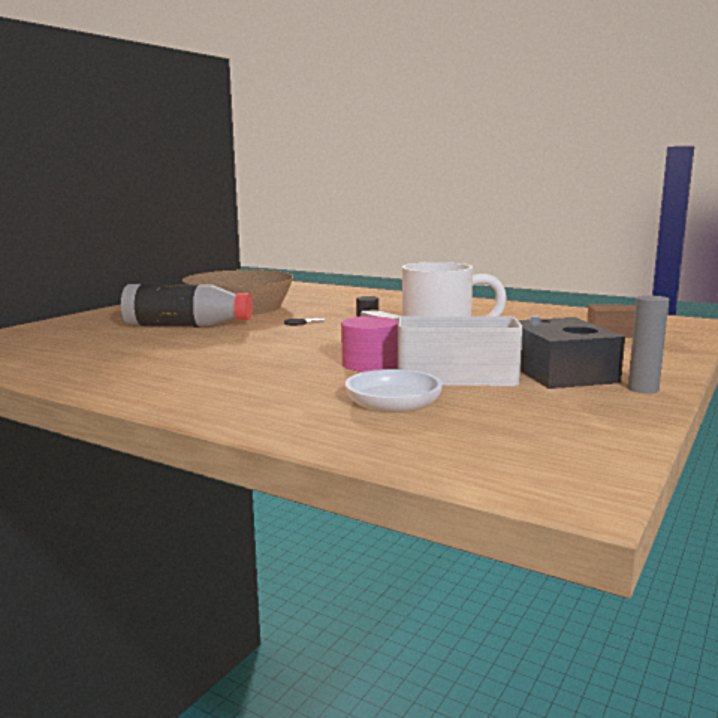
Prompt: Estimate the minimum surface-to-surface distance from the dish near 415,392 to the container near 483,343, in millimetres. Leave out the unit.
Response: 6

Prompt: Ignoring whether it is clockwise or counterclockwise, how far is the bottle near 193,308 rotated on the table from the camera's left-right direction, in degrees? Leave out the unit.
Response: 6

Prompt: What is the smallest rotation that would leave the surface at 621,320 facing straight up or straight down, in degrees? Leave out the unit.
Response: 90

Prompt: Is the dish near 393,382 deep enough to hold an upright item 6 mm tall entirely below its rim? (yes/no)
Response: yes

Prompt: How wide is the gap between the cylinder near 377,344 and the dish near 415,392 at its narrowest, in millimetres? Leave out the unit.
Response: 42

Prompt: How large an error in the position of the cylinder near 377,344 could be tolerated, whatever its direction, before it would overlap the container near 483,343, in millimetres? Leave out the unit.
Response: 7

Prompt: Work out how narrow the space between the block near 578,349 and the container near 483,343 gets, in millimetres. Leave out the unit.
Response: 7

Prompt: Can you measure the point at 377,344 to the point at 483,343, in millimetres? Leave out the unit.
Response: 94

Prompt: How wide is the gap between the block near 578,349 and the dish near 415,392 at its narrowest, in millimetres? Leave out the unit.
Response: 90

